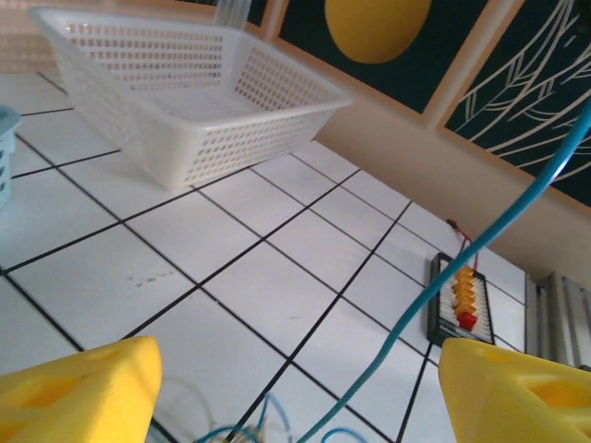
the surface at (x=272, y=319) distance from lens ... 12.5 inches.
proximity winner the surface at (x=17, y=99) vs the surface at (x=152, y=388) ... The surface at (x=152, y=388).
the surface at (x=494, y=403) distance from viewpoint ... 2.8 inches.
